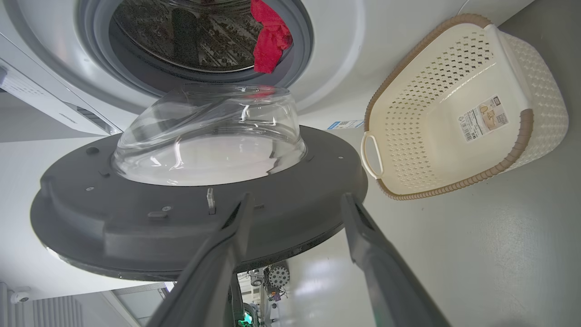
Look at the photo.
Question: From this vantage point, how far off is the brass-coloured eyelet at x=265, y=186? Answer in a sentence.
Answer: I can't spot any brass-coloured eyelet.

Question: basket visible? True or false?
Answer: True

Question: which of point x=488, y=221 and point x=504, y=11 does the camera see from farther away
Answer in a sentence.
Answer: Ranking point x=488, y=221 and point x=504, y=11 by depth, the farther comes out as point x=488, y=221.

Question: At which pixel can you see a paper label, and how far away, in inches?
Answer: x=483, y=118, 16.2 inches

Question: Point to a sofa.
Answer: No sofa in view, so I can't say.

